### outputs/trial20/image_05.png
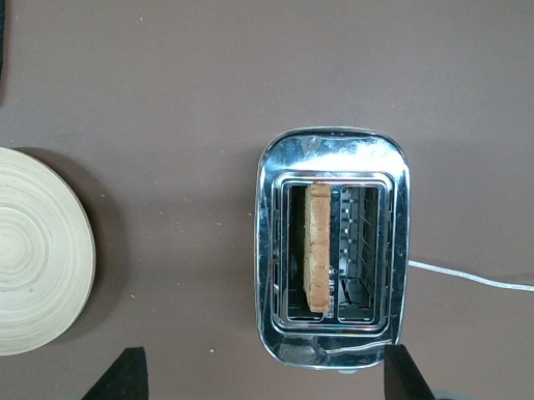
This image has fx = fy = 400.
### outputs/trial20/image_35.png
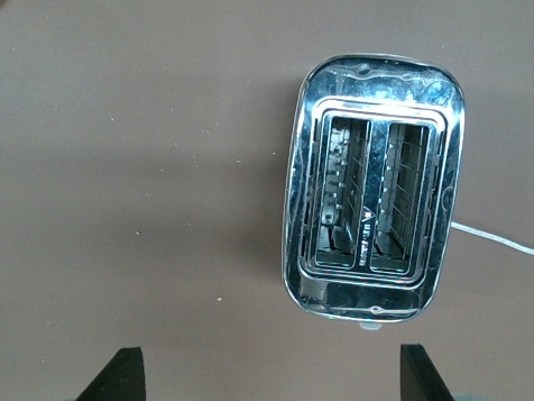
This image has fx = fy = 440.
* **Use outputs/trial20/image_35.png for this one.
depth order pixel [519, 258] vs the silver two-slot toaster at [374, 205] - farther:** pixel [519, 258]
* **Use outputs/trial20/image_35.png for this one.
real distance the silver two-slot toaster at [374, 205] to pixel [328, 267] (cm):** 7.5
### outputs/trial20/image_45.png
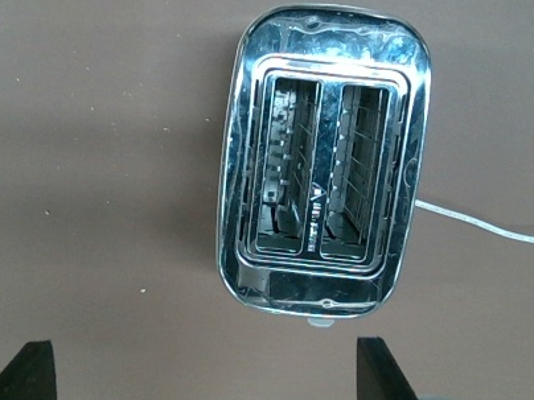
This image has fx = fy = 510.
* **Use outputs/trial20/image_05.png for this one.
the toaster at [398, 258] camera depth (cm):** 39.4
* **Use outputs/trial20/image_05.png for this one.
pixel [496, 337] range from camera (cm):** 56.4
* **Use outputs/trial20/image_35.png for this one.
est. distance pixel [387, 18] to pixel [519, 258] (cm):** 36.2
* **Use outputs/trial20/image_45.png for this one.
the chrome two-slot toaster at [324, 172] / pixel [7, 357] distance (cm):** 48.2
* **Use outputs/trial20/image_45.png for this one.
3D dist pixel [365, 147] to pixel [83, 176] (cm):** 32.1
